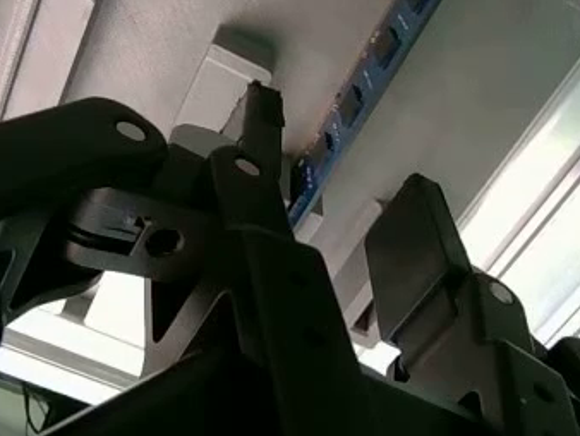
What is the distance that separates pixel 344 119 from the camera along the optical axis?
0.580 feet

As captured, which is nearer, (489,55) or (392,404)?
(392,404)

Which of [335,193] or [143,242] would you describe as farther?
[335,193]

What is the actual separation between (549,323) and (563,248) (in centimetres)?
3.2

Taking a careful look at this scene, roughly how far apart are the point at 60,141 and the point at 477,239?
0.513 ft

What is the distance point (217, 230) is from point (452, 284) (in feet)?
0.17

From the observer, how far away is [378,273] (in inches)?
6.11

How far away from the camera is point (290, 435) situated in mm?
69

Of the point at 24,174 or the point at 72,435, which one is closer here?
the point at 72,435

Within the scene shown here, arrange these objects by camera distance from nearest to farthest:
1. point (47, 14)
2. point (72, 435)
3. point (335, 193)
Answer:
point (72, 435) → point (47, 14) → point (335, 193)

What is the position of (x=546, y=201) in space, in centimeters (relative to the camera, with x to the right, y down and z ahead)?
(8.1, -0.5, 21.4)

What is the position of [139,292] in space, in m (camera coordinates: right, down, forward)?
(-0.052, 0.026, 0.236)

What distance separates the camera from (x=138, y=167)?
0.10 m

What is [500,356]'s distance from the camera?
102 mm

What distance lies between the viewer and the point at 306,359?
0.08 m

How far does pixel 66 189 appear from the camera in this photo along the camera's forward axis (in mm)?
94

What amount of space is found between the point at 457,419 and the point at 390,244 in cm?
6.7

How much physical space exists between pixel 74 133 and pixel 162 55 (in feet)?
0.28

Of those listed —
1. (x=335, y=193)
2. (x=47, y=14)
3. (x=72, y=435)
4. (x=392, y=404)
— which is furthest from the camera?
(x=335, y=193)

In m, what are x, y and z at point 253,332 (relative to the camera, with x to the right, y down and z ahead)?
(-0.004, 0.014, 0.083)

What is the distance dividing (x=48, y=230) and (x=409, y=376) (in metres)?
0.07

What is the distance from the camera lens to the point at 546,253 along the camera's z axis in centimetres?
22.4

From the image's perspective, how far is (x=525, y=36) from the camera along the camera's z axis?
0.591 feet
